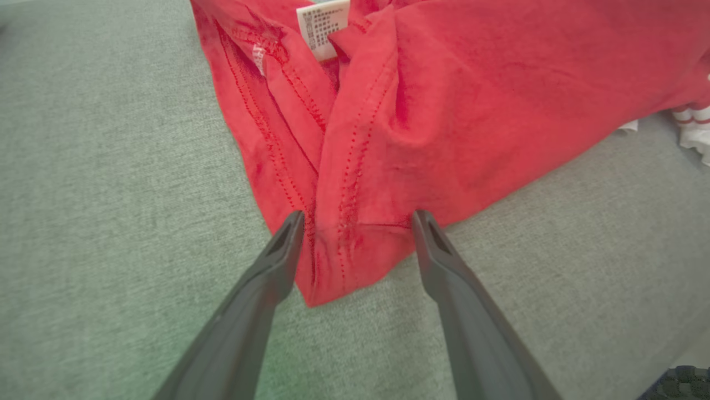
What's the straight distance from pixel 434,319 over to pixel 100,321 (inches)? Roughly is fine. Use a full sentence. The distance from pixel 434,319 to pixel 100,321 is 5 inches.
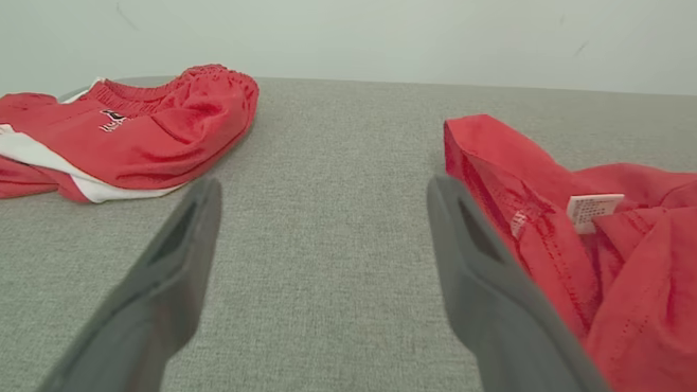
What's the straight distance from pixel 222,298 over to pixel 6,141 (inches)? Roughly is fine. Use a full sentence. The distance from pixel 222,298 to pixel 6,141 is 9 inches.
